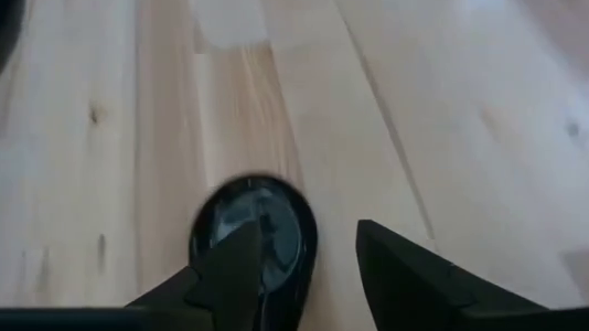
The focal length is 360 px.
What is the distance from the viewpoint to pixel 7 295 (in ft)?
0.48

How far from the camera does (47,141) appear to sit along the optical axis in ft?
0.61

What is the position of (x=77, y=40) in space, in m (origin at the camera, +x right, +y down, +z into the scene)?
(-0.140, -0.081, 0.224)

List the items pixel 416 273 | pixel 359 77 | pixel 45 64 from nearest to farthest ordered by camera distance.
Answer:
pixel 416 273
pixel 359 77
pixel 45 64

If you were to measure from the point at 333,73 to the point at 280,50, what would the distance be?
0.114 ft

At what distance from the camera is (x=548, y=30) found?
0.631ft

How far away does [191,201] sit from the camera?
16.2cm

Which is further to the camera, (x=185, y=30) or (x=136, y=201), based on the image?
(x=185, y=30)

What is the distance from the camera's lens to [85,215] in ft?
0.53

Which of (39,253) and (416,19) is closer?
(39,253)

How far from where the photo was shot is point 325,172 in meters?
0.16

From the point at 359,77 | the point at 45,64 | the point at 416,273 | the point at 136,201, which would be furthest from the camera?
the point at 45,64

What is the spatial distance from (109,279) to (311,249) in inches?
3.45

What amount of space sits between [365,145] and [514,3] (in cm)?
12.4

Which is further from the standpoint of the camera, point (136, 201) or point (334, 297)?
point (136, 201)

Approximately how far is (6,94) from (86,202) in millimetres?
104

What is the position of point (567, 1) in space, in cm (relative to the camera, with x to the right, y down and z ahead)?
(14.7, -8.8, 20.1)

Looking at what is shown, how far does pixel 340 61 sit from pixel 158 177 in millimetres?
112

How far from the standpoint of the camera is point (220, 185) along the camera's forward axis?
15.5cm

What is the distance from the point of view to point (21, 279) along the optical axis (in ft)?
0.49

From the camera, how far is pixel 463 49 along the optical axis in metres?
0.19

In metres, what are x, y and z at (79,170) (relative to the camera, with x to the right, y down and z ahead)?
(-0.109, 0.002, 0.175)

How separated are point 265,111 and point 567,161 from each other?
0.447 feet
